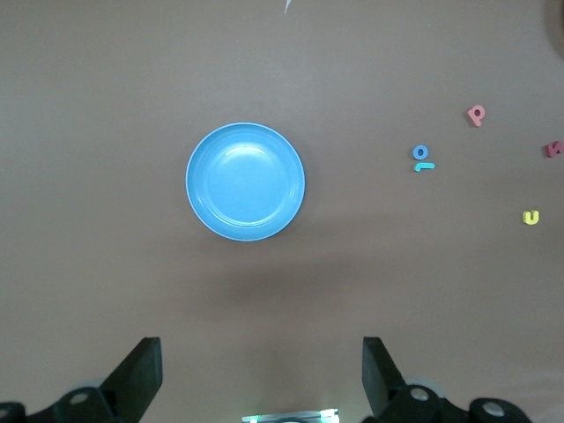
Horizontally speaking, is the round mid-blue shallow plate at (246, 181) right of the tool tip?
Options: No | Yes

No

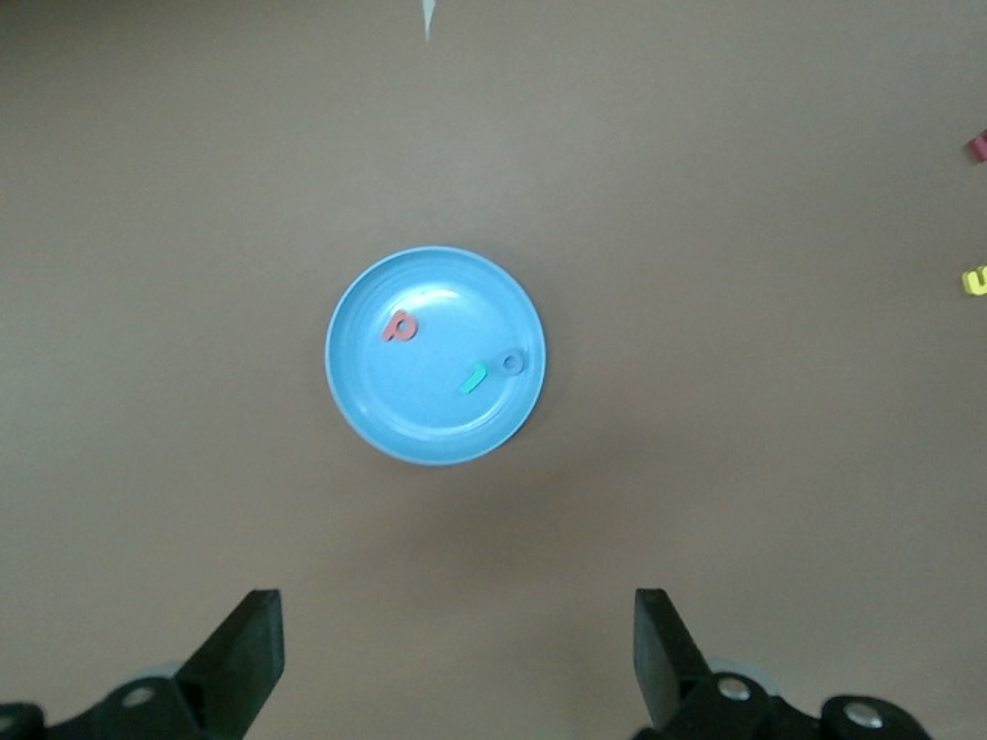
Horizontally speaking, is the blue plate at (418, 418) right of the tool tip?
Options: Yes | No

No

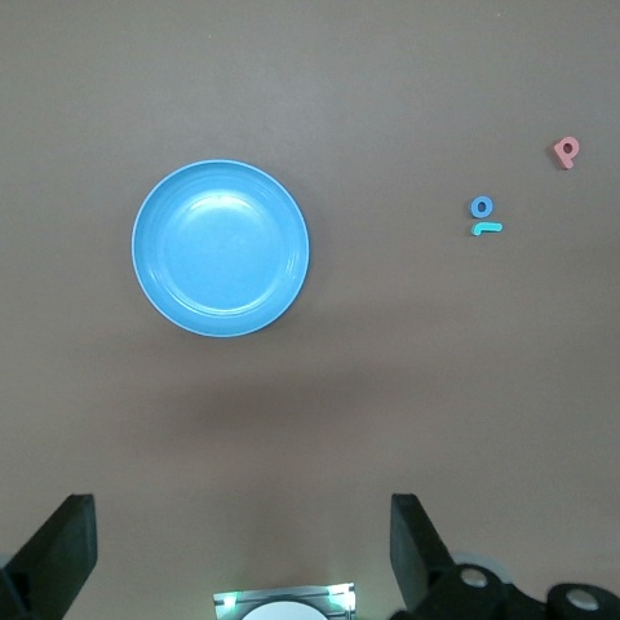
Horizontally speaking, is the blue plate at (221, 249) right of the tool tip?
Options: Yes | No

No

